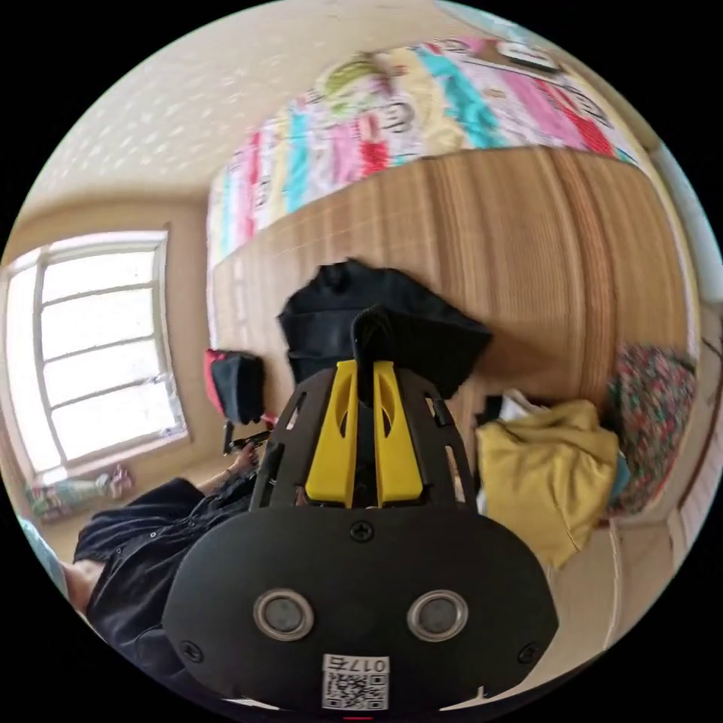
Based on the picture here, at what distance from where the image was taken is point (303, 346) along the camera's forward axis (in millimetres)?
645

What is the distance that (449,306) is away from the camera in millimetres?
387

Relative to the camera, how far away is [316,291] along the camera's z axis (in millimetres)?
580

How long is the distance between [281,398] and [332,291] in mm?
464

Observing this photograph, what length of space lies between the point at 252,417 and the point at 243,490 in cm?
46.9

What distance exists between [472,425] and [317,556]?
0.462 meters

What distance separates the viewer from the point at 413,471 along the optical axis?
0.216ft

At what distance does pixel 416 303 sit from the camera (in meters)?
0.415

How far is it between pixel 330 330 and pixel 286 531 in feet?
1.823

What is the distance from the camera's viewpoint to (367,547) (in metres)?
0.041

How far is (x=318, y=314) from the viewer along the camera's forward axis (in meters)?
0.586

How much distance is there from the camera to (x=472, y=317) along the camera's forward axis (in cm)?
37.0

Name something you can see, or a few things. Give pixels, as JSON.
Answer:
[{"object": "mat", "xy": [541, 248]}, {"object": "black shirt", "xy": [376, 331]}]

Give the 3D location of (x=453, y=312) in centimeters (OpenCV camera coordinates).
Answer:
(18.6, -11.4, 38.3)

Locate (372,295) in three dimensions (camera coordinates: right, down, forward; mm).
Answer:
(32, -176, 482)
